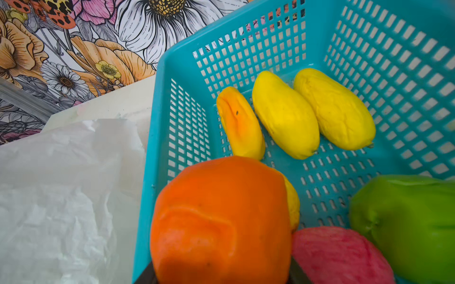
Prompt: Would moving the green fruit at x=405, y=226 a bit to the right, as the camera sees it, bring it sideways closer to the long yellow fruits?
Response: No.

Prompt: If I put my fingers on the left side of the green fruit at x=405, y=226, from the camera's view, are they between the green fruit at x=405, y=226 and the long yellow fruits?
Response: Yes.

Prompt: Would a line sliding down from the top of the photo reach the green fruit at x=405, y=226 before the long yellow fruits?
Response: No.

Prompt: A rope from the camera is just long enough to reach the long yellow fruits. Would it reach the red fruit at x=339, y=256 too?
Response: Yes.

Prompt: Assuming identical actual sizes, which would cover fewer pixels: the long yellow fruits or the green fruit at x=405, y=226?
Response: The long yellow fruits.

